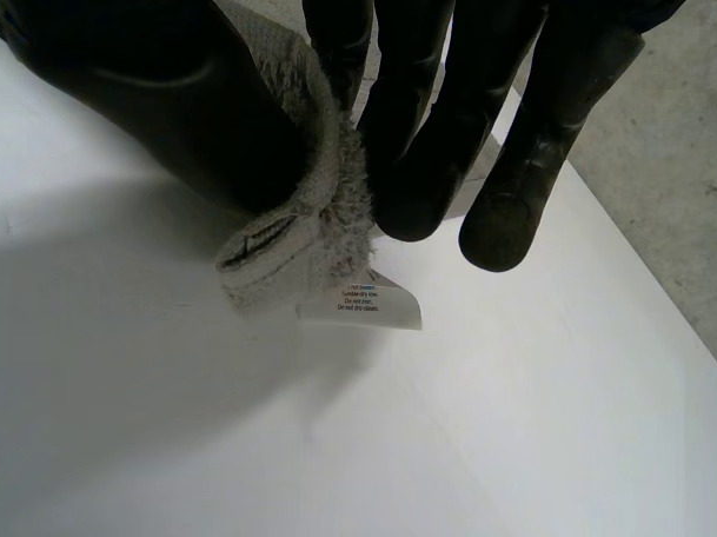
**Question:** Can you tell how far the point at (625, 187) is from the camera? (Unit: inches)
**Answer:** 24.0 inches

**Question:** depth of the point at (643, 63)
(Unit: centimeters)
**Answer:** 56.1 centimeters

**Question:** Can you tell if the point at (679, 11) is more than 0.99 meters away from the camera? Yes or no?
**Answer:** no

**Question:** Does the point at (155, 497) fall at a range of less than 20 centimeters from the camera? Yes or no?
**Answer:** yes

